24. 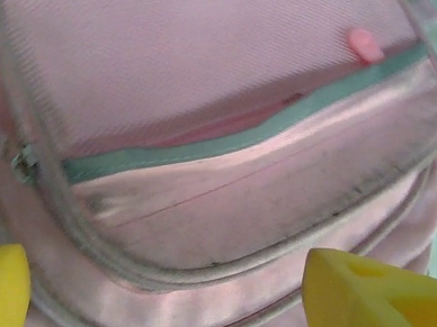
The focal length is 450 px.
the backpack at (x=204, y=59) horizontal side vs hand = right
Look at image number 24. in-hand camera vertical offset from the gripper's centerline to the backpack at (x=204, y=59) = up 10 millimetres
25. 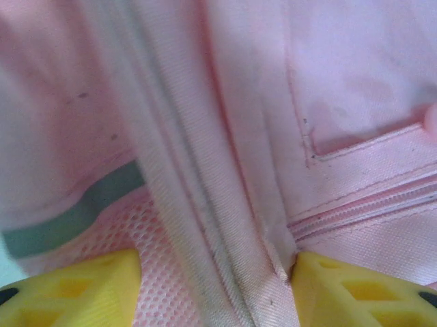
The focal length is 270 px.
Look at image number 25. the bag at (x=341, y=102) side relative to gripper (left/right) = right
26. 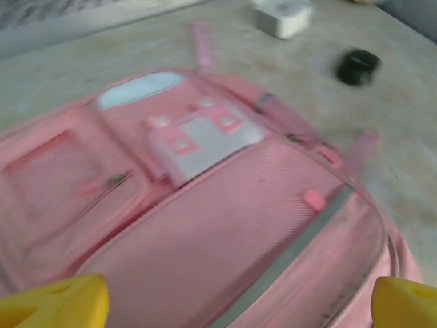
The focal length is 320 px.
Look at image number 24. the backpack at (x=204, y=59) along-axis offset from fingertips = 103 millimetres
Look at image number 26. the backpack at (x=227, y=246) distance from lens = 229 millimetres
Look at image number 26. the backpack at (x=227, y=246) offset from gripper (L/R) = left 9 millimetres
